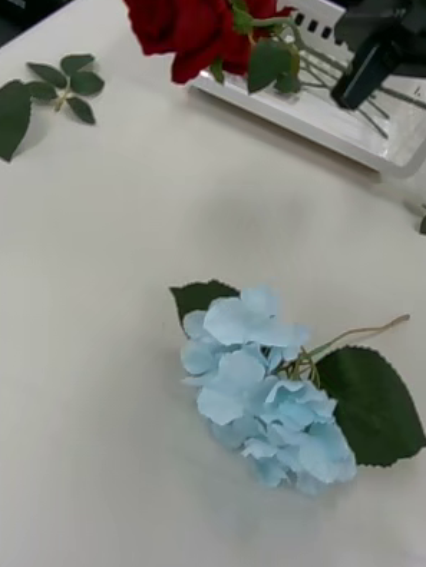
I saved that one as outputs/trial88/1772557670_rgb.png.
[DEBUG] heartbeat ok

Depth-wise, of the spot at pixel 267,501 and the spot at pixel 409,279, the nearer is the spot at pixel 267,501.
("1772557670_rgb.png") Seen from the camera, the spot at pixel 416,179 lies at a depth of 83.9 cm.
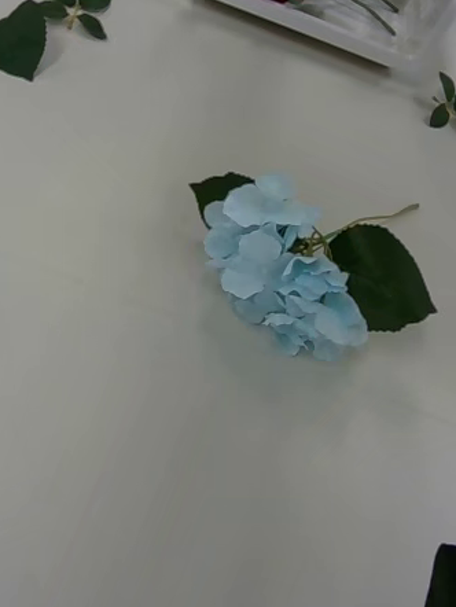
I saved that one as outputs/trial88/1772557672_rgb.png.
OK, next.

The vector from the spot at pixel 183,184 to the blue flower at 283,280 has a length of 18.2 cm.
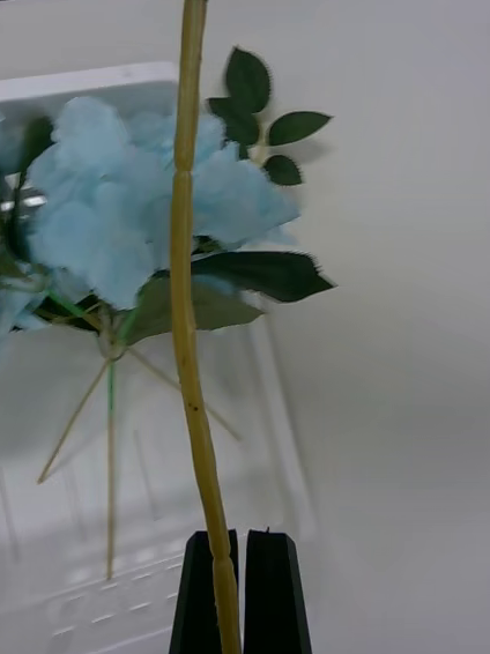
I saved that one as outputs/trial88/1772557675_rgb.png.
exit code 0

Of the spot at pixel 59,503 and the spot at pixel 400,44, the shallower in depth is the spot at pixel 59,503.
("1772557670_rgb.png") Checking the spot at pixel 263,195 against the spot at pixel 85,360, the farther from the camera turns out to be the spot at pixel 263,195.
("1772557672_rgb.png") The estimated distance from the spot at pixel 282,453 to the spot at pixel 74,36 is 53.3 cm.
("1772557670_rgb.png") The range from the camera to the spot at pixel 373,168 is 78.3 cm.
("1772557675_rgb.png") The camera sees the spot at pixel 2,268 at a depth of 28.3 cm.
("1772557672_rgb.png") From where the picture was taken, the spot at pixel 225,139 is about 60.6 cm away.
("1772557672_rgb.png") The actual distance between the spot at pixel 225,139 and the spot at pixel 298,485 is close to 38.1 cm.
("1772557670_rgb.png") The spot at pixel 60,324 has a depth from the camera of 47.0 cm.
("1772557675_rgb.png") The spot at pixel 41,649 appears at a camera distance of 33.5 cm.
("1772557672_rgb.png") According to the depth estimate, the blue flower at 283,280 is 42.8 cm from the camera.
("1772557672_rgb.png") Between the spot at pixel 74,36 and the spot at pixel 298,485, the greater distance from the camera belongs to the spot at pixel 74,36.
